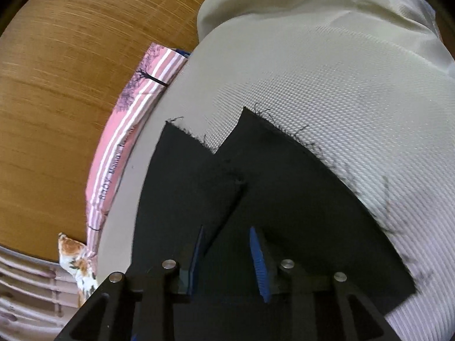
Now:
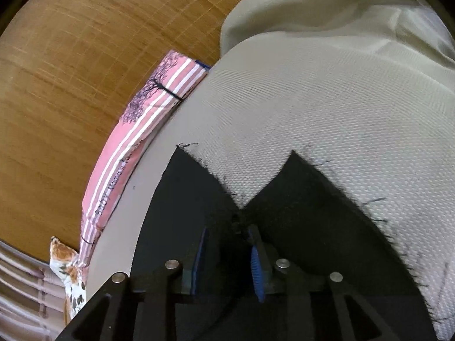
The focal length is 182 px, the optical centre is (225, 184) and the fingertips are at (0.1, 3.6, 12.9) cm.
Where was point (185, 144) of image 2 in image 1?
[173, 119]
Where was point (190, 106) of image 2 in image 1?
[174, 89]
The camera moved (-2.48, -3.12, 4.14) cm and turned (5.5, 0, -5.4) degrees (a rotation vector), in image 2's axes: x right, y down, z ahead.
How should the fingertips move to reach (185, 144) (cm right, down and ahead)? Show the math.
In image 1: (173, 119)
Lens distortion: too large to triangulate
Estimated depth ~ 25.9 cm
Right of the camera ~ -6.0 cm
Down from the camera ~ -5.8 cm
Offset = (right, down, depth) - fingertips = (-6.0, -5.8, 25.9) - (0.1, 3.6, 12.9) = (-6.1, -9.4, 13.0) cm
Between the fingers? no
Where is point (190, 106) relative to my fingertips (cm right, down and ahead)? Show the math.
In image 1: (174, 89)
Lens distortion: too large to triangulate
Estimated depth ~ 30.7 cm
Right of the camera ~ -6.6 cm
Down from the camera ~ -14.3 cm
Offset = (right, down, depth) - fingertips = (-6.6, -14.3, 30.7) - (0.1, 3.6, 12.9) = (-6.7, -17.9, 17.8) cm
Between the fingers? no
